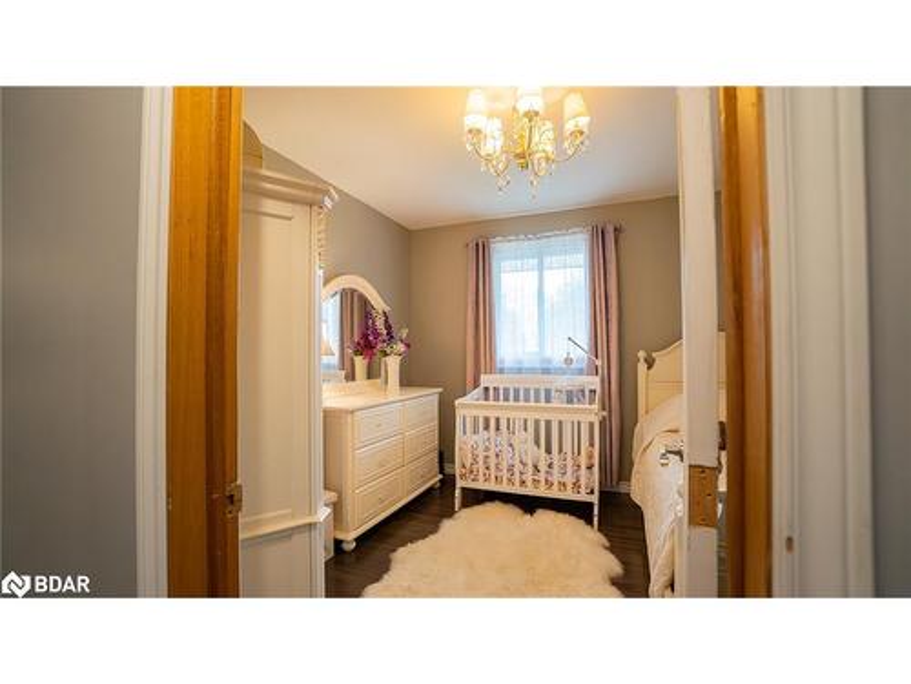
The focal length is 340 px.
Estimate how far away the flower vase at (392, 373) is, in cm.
277.0
